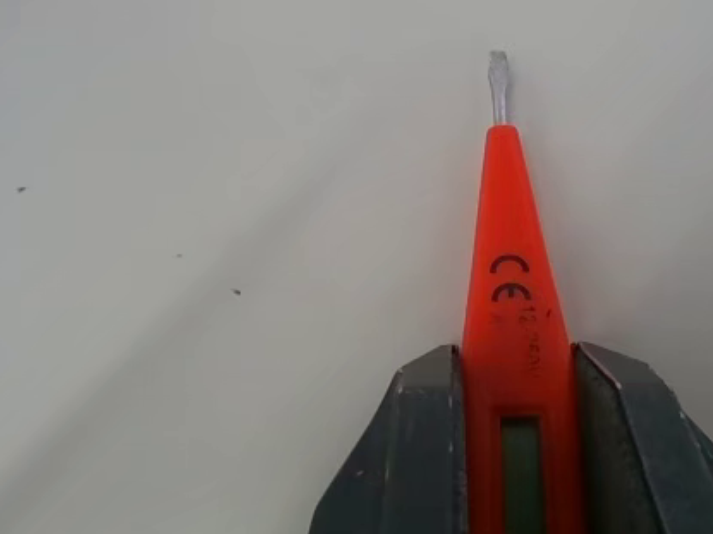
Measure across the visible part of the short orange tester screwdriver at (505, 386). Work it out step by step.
Actual size ≈ 1.4 cm
Edges: (465, 388), (575, 385)
Size in pixels = √((575 − 465)² + (388 − 385)²) = 110 px
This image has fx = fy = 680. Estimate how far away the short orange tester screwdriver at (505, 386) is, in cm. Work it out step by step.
Depth = focal length × actual size / size in pixels = 680 × 1.4 / 110 = 8.7 cm
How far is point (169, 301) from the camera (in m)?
0.108
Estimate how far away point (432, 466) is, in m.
0.069
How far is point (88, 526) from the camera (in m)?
0.097
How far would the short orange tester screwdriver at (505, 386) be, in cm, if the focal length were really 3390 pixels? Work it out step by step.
Depth = focal length × actual size / size in pixels = 3390 × 1.4 / 110 = 43.1 cm
